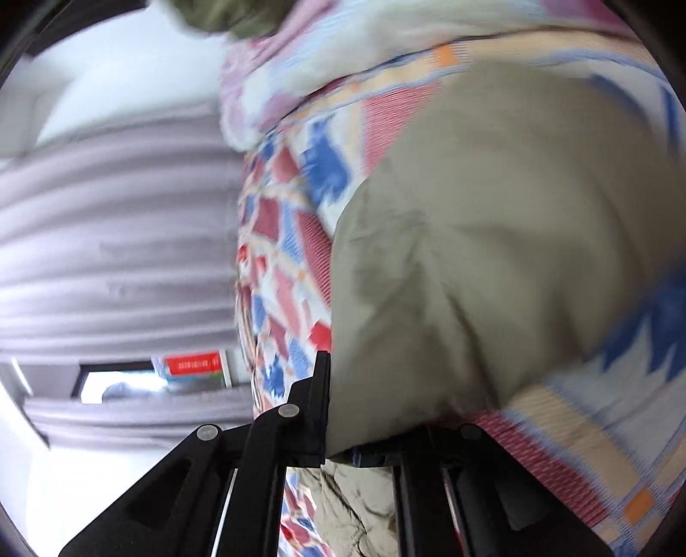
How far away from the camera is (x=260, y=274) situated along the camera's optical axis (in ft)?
2.214

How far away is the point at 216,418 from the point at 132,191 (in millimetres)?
1193

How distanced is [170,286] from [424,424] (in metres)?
1.028

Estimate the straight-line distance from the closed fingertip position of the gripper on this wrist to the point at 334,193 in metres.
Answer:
0.197

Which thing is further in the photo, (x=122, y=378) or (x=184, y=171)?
(x=122, y=378)

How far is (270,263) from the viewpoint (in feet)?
1.667

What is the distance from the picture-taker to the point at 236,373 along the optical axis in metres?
1.339

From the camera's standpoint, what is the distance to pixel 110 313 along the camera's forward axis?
0.779m

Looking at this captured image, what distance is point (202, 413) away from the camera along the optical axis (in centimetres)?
121.8

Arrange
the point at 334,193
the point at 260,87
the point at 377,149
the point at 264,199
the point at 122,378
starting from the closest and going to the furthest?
the point at 377,149 < the point at 334,193 < the point at 260,87 < the point at 264,199 < the point at 122,378

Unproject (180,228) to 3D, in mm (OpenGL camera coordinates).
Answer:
(-565, 238, -830)

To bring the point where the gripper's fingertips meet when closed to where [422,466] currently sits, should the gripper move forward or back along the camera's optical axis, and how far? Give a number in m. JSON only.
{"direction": "back", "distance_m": 0.075}

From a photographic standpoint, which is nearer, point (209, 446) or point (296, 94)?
point (209, 446)

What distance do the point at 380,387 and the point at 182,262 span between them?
987 mm

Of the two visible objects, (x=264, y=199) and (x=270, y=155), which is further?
(x=264, y=199)

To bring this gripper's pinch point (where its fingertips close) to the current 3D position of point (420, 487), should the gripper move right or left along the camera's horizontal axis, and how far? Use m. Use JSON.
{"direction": "right", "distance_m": 0.019}

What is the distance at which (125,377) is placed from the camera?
1.373 meters

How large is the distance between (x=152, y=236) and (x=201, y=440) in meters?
0.988

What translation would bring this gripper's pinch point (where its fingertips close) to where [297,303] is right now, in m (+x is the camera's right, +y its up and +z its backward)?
(-0.059, 0.022, -0.276)

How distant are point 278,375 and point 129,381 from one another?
55.96 inches

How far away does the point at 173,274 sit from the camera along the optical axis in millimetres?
860

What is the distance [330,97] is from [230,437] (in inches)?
12.74

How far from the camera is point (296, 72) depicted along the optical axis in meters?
0.204

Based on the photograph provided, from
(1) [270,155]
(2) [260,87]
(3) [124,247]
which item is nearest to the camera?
(2) [260,87]

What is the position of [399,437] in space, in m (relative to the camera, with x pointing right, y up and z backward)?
(0.020, -0.046, -0.075)

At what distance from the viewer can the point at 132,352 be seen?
2.880 ft

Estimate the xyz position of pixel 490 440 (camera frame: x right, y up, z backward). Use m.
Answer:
(0.046, -0.044, -0.060)
